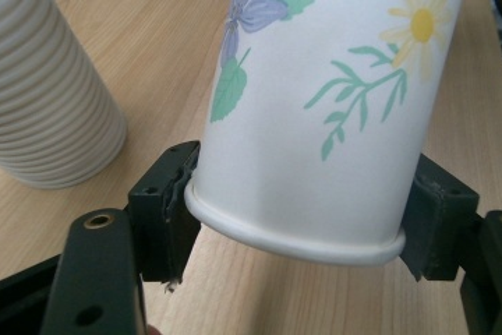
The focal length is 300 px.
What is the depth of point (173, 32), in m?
0.252
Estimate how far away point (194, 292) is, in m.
0.149
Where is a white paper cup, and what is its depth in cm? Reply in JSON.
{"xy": [331, 67], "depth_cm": 5.9}
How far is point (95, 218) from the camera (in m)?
0.071
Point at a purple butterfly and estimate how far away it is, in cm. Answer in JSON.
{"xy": [253, 14], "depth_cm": 6.2}
